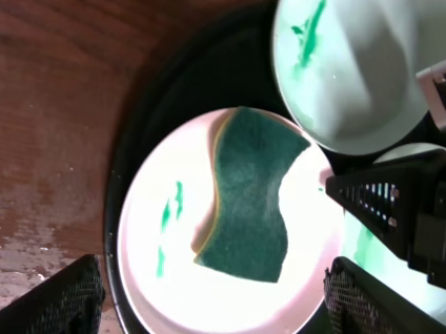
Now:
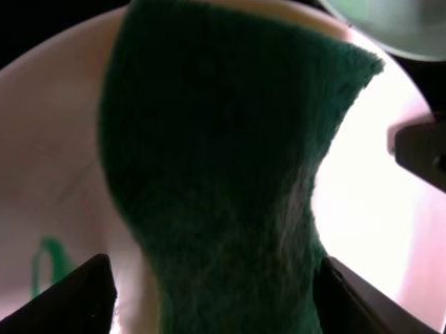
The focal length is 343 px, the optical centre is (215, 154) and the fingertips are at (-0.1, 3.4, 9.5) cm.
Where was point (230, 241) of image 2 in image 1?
[252, 187]
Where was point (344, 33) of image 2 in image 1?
[300, 132]
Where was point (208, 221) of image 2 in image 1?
[247, 178]
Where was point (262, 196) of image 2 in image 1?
[263, 178]
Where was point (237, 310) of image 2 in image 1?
[249, 212]
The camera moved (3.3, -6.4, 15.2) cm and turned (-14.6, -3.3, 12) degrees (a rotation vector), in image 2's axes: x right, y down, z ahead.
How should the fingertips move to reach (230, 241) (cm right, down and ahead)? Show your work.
In image 1: (252, 187)
Lens distortion: small
With the camera's turn undone = (252, 187) rotated by (14.6, 3.3, -12) degrees = (270, 89)
Disparity in y = 89 − 241 = -152 px
Pixels from centre = 89 − 154 = -65 px
Depth = (focal length × move down − pixels from centre × move ahead) / disparity = (343 × (-6.4) − (-65) × 15.2) / (-152) = (-2195.2 − (-988)) / (-152) = -1207.2 / (-152) = 7.9 cm
Right of the camera = (x − centre x) × depth / focal length = (230 − 215) × 7.9 / 343 = 0.3 cm
Down from the camera = (y − centre y) × depth / focal length = (241 − 154) × 7.9 / 343 = 2.0 cm
Offset = (right, down, depth) − fingertips = (0.3, 2.0, 7.9) − (-0.1, 3.4, 9.5) = (0.4, -1.4, -1.6) cm
Would the fingertips close on that exact spot? no
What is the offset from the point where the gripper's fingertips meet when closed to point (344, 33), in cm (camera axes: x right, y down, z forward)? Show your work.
In image 1: (300, 132)
Lens distortion: small
With the camera's turn undone = (300, 132) rotated by (14.6, 3.3, -12) degrees = (310, 19)
Disparity in x = 310 − 344 = -34 px
Pixels from centre = 310 − 215 = 95 px
Depth = (focal length × move right − pixels from centre × move ahead) / disparity = (343 × 3.3 − 95 × 15.2) / (-34) = (1131.9 − 1444) / (-34) = -312.1 / (-34) = 9.2 cm
Right of the camera = (x − centre x) × depth / focal length = (344 − 215) × 9.2 / 343 = 3.5 cm
Down from the camera = (y − centre y) × depth / focal length = (33 − 154) × 9.2 / 343 = -3.2 cm
Offset = (right, down, depth) − fingertips = (3.5, -3.2, 9.2) − (-0.1, 3.4, 9.5) = (3.6, -6.6, -0.3) cm
Would the fingertips close on that exact spot? no
